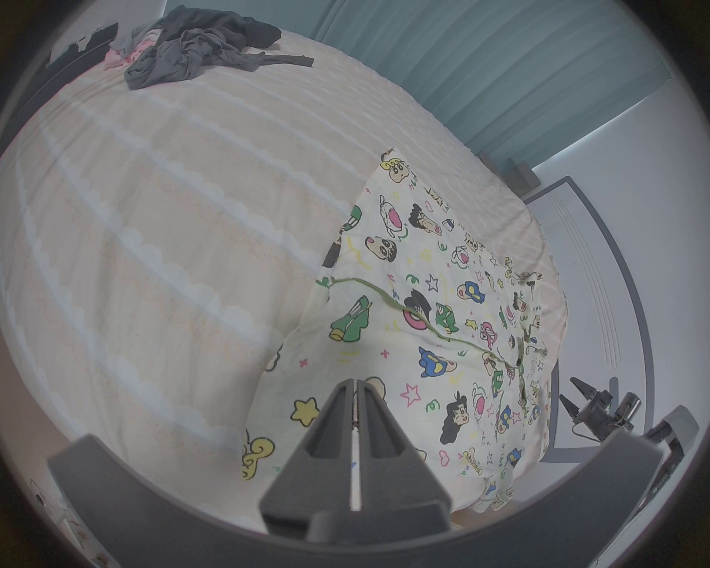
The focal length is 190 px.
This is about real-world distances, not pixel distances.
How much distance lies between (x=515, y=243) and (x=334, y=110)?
65.3 cm

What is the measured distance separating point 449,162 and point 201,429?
0.757 metres

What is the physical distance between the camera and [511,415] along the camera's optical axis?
0.253m

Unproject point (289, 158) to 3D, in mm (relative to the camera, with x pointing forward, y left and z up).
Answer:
(192, 75, 147)

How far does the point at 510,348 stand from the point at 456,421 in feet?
0.706

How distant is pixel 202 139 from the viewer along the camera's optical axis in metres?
0.143

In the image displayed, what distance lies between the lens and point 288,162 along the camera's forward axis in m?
0.190

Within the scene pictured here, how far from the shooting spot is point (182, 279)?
0.111 metres

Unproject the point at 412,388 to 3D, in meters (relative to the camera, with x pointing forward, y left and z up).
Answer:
(0.173, -0.058, -0.103)

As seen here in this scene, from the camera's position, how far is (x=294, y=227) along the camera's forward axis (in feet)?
0.556

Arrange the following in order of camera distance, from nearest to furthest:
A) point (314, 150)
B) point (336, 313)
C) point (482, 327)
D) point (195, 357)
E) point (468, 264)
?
point (195, 357) → point (336, 313) → point (314, 150) → point (482, 327) → point (468, 264)

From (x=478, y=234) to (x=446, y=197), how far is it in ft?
0.375

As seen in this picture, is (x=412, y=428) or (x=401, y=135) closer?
(x=412, y=428)

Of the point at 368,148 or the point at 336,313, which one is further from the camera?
the point at 368,148

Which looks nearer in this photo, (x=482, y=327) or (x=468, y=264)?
(x=482, y=327)

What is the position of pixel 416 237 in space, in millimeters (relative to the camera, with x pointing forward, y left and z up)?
(249, -84, 65)

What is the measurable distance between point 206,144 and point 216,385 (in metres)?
0.232

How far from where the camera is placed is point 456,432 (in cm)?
18.1

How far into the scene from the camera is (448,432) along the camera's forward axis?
0.574 ft

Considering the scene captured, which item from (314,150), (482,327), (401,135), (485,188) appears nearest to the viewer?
(314,150)

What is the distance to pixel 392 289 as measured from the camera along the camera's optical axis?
0.178 metres

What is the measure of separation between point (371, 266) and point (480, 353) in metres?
0.215

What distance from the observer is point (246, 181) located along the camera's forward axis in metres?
0.158
